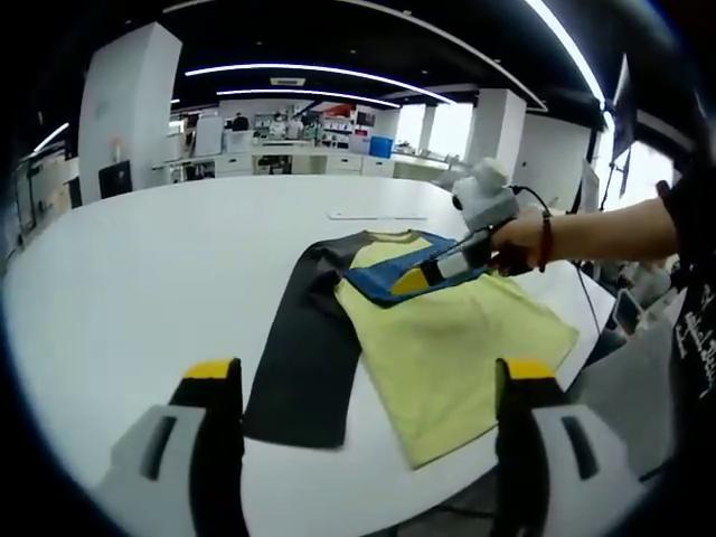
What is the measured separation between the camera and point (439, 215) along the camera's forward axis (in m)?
0.763

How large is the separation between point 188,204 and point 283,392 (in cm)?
70.7

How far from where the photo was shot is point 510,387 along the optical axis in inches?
2.78

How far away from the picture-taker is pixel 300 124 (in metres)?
5.151

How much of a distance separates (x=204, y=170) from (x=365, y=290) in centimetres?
453.7

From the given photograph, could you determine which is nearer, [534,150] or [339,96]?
[534,150]

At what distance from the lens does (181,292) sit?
0.867 feet

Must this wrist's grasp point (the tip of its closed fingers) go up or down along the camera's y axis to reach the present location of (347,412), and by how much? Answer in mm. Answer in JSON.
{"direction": "down", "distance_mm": 83}

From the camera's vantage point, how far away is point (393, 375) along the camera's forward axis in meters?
0.220

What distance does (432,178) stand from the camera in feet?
10.517

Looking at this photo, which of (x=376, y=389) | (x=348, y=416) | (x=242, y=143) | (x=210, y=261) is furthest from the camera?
(x=242, y=143)

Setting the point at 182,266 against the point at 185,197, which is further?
the point at 185,197

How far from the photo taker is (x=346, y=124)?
5.480 meters

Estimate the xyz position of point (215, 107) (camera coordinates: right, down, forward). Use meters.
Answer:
(-4.105, -4.200, 4.356)

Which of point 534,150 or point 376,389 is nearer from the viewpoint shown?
point 376,389

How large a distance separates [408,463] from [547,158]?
5507mm

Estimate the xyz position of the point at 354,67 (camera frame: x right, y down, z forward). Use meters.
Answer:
(-0.280, -4.296, 3.871)

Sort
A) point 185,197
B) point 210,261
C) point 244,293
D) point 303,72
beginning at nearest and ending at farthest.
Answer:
point 244,293 < point 210,261 < point 185,197 < point 303,72

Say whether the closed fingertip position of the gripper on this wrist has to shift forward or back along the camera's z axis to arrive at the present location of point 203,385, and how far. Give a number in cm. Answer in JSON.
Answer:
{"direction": "back", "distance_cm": 5.5}

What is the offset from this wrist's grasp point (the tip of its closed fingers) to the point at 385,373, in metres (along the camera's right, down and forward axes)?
(0.022, 0.062, 0.097)

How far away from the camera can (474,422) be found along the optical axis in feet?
0.569

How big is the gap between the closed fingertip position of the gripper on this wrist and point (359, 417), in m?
0.101

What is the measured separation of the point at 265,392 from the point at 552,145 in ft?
18.403

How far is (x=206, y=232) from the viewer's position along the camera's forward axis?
437 millimetres

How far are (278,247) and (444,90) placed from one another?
585.2cm

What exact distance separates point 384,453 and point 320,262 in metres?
0.285

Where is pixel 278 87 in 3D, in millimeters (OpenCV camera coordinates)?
(-2338, -4610, 4620)
